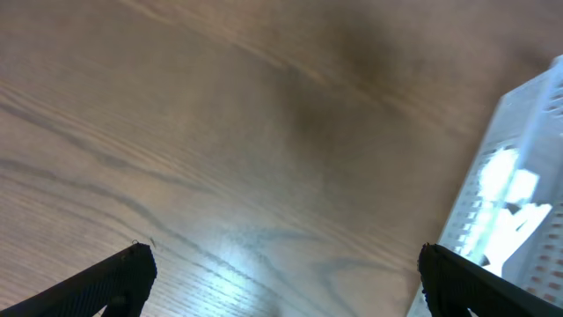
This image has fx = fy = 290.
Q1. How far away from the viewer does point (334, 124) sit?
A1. 36.2 cm

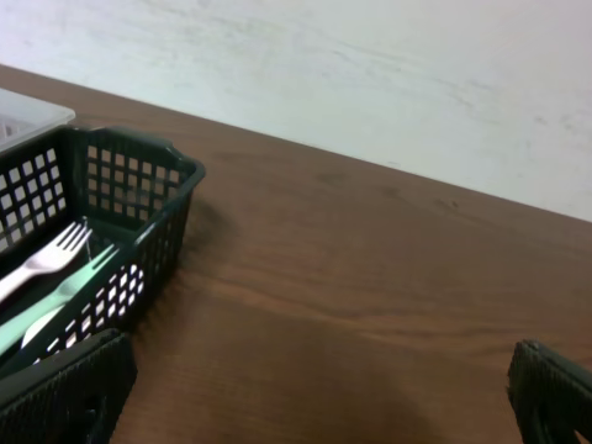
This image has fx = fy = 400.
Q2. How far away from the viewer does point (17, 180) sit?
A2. 30.1 cm

